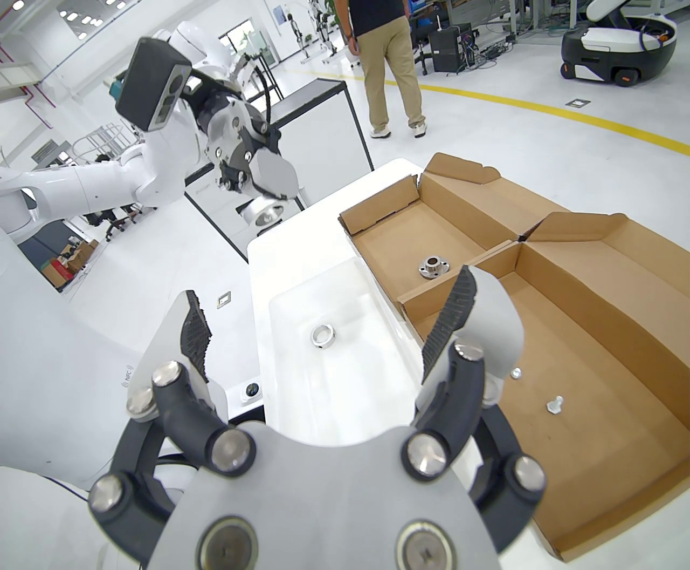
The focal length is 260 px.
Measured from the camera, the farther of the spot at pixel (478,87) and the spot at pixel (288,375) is the spot at pixel (478,87).
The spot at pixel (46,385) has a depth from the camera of 30.9 cm.
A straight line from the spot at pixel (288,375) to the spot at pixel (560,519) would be 40.8 cm long.
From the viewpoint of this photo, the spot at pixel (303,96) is 101.1 cm away.
